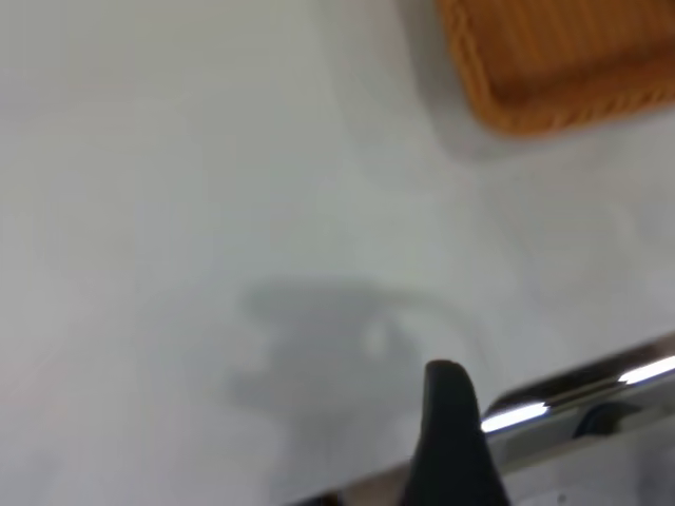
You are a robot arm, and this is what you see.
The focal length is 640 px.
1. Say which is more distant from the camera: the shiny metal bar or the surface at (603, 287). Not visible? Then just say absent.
the shiny metal bar
